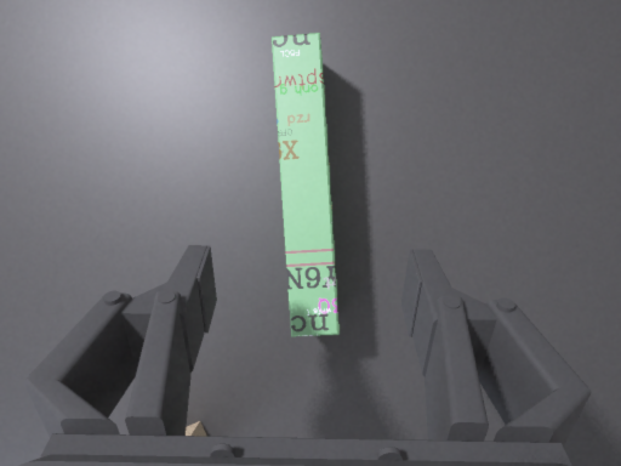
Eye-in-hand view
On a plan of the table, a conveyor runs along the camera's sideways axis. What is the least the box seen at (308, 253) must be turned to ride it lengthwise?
approx. 86°
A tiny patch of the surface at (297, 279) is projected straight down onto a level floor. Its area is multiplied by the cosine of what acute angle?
approx. 0°
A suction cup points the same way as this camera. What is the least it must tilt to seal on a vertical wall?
approx. 86°
